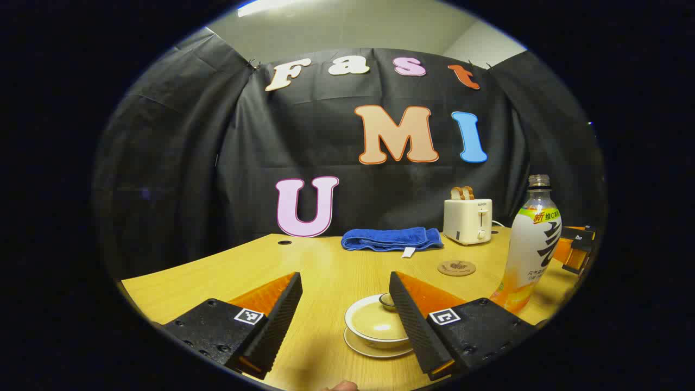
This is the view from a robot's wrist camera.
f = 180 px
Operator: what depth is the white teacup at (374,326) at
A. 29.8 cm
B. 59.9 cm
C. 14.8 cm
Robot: C
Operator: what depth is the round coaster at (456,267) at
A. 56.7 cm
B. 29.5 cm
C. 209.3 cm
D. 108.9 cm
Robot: B
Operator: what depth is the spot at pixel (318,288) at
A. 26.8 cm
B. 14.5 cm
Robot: A
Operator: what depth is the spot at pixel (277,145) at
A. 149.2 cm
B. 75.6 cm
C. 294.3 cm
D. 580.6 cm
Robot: B
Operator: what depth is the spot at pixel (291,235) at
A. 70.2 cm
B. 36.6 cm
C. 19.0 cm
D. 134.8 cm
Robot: A
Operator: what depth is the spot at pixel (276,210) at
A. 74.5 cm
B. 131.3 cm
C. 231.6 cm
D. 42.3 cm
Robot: A
